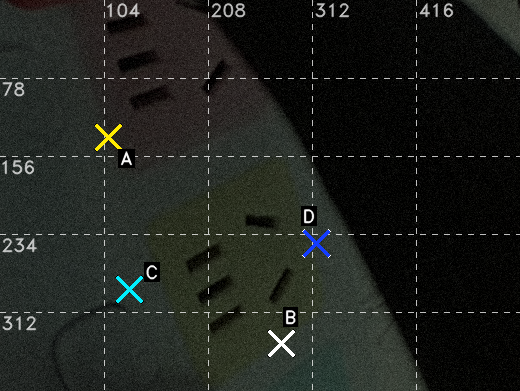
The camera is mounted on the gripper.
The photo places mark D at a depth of 0.119 m.
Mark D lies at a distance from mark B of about 0.022 m.
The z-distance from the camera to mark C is 0.089 m.
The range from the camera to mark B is 0.112 m.
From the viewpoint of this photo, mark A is 0.086 m away.
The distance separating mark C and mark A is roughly 0.024 m.
